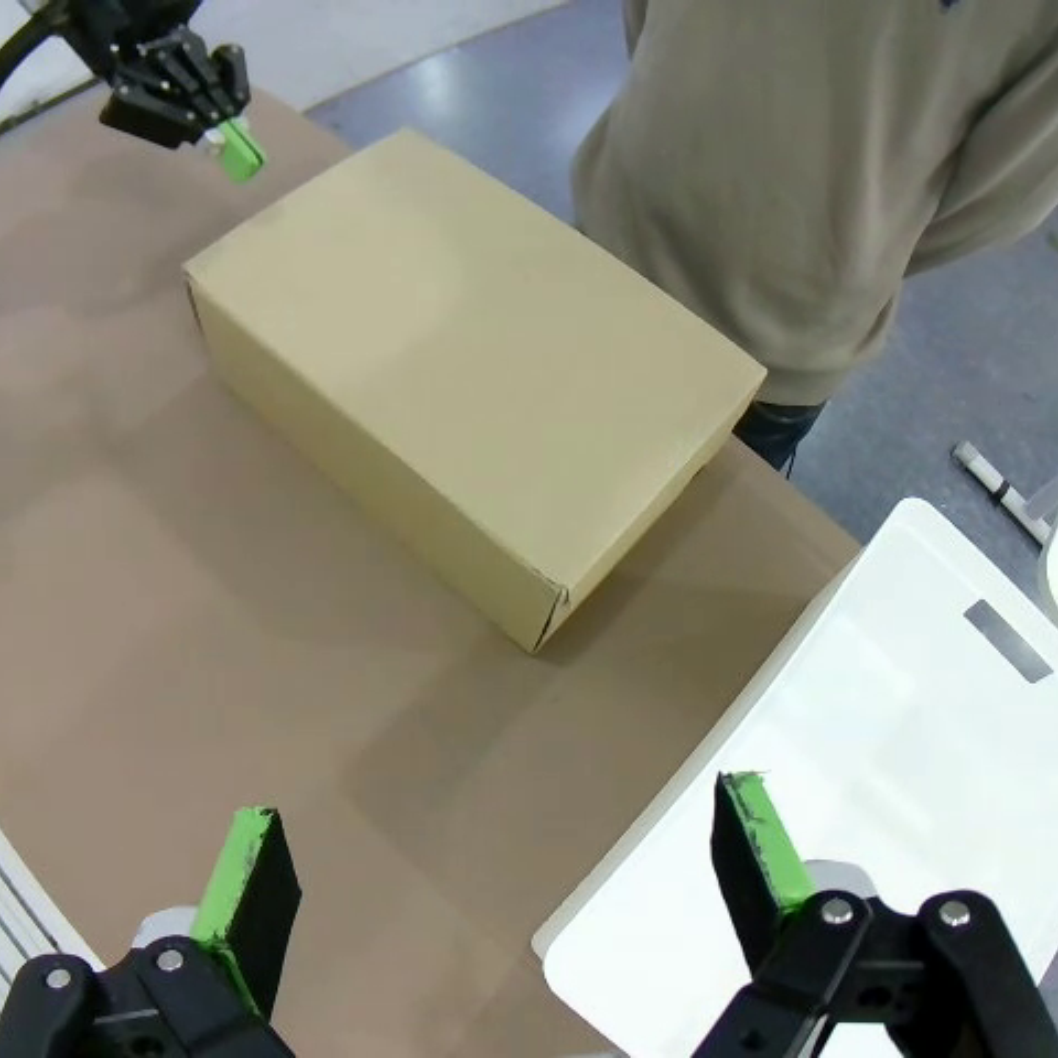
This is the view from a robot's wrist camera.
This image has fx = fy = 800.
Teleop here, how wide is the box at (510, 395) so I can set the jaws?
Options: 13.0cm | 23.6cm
23.6cm
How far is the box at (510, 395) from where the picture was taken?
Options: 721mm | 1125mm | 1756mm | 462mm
462mm
